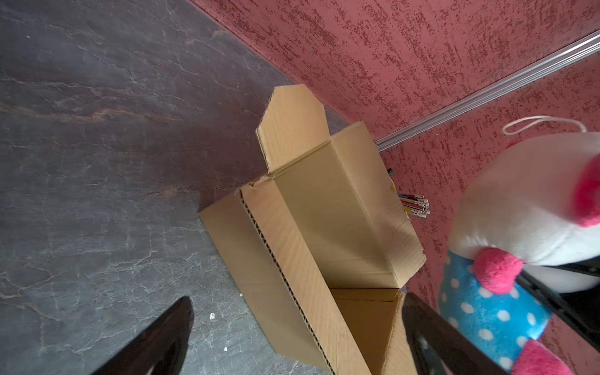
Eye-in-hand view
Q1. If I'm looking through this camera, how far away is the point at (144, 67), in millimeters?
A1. 304 millimeters

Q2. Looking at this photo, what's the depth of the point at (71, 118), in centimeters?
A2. 23.3 centimeters

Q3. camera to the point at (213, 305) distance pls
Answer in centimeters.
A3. 27.9 centimeters

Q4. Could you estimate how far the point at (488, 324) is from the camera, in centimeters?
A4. 16.7 centimeters

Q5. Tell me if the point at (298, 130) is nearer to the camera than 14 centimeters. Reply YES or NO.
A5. NO

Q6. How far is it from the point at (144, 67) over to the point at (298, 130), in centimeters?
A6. 25.8 centimeters

